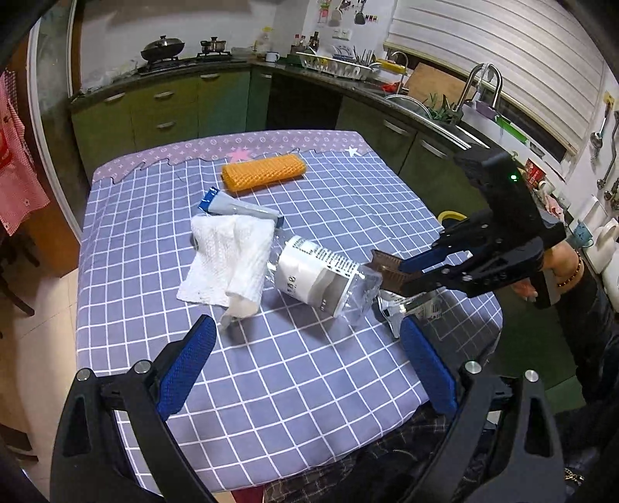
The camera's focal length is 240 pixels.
In this picture, how far from the camera is the spot at pixel (473, 115)? No need to be exact.
Answer: Approximately 91 cm.
what depth is the spot at pixel (243, 108) at
No need to be exact.
Answer: Approximately 149 cm.
Judge whether the spot at pixel (421, 97) lies more than 200 cm away from the camera. (yes/no)
Answer: No.
What distance is the spot at pixel (228, 304) from the camera at? No need to be exact.
Answer: Approximately 23 cm.
quick q: the spot at pixel (348, 286) under 30 cm from the cam? (yes/no)
Answer: Yes.
How far is the spot at pixel (103, 253) from where the picture was taken? No need to be exact.
Answer: Approximately 24 cm.
Determine whether the spot at pixel (324, 93) is positioned at a distance of less than 70 cm from the camera. (yes/no)
Answer: No.
